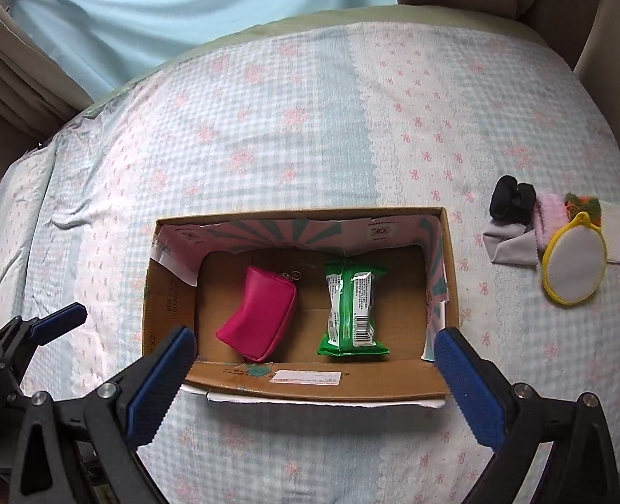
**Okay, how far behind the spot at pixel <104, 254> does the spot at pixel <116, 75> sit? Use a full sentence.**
Along the viewing axis, the spot at pixel <116, 75> lies beyond the spot at pixel <104, 254> by 353 mm.

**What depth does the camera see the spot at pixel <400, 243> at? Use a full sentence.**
The estimated depth of the spot at pixel <400, 243> from the camera is 316 mm.

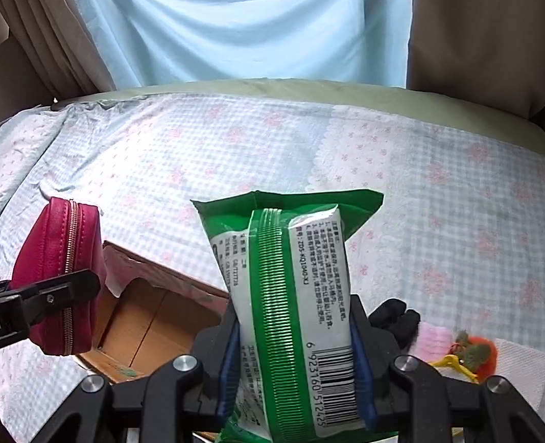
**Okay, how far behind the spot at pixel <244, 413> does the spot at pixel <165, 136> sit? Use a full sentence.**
Along the viewing axis, the spot at pixel <165, 136> lies beyond the spot at pixel <244, 413> by 643 mm.

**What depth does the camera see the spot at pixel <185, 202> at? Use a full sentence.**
The estimated depth of the spot at pixel <185, 202> from the camera is 596 mm.

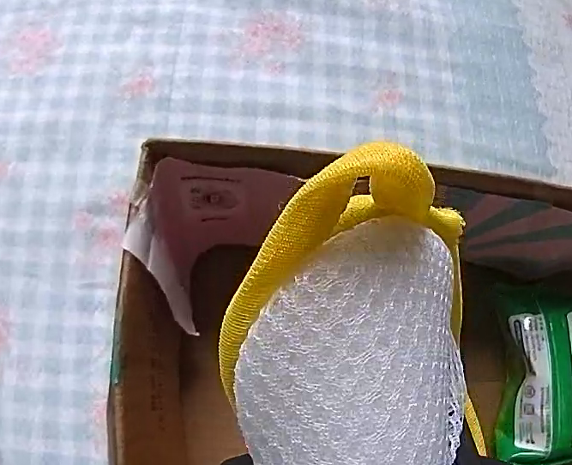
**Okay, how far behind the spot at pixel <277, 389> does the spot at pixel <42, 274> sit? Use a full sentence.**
Along the viewing axis, the spot at pixel <42, 274> lies beyond the spot at pixel <277, 389> by 199 mm.

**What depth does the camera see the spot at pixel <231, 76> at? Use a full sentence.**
The estimated depth of the spot at pixel <231, 76> from the camera is 336 mm.

